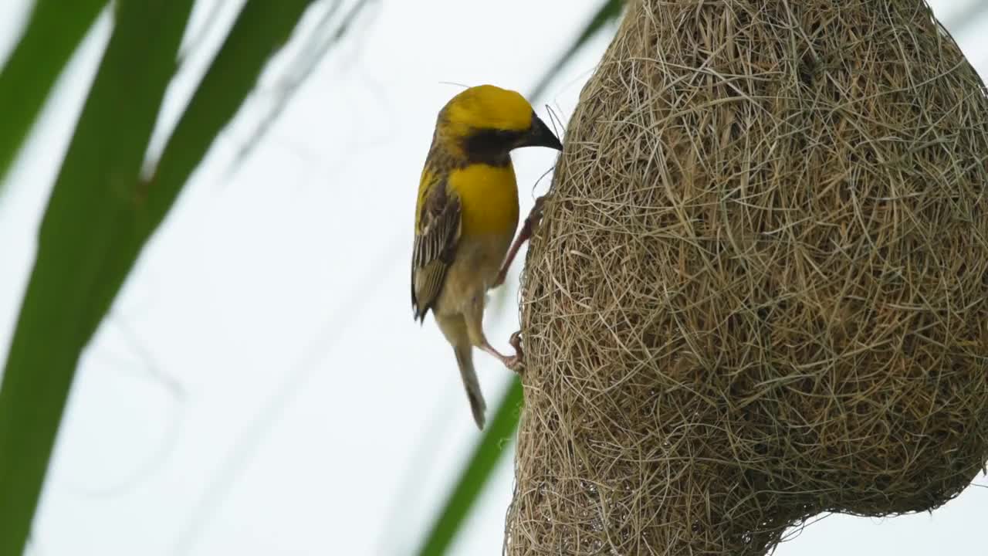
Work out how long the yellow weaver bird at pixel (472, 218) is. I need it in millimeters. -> 140
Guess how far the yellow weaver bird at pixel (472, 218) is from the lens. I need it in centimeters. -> 61.2
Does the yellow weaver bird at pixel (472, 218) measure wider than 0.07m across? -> no
